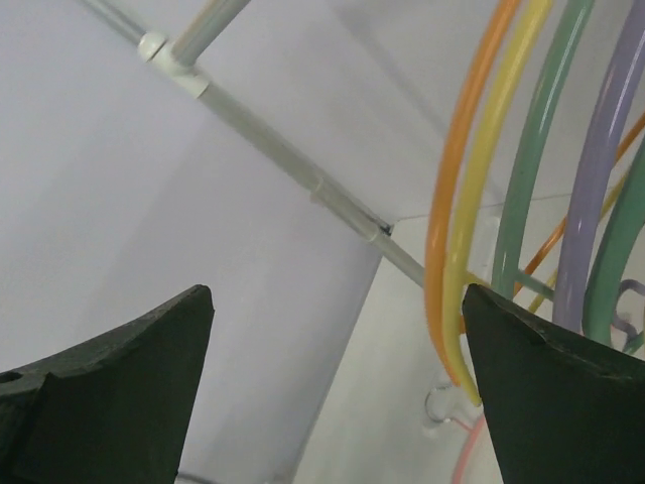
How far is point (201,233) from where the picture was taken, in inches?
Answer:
31.5 inches.
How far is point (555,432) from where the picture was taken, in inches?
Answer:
3.3 inches.
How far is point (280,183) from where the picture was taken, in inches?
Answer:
35.4 inches.
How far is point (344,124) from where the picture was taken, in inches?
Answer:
29.6 inches.
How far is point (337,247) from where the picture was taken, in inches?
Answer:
38.0 inches.
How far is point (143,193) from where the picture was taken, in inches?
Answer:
29.5 inches.
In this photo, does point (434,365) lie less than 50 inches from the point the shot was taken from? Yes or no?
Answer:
Yes.
